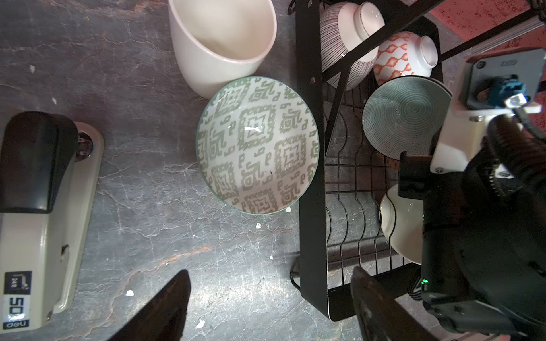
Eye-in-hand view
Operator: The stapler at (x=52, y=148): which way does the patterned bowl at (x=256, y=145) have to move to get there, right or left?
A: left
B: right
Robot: A
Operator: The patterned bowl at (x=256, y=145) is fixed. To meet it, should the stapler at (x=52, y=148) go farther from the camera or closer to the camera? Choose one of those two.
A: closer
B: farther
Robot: B
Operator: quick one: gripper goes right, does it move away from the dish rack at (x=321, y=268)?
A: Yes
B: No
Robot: B
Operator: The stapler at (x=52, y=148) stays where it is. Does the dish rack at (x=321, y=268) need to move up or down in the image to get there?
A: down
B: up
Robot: B
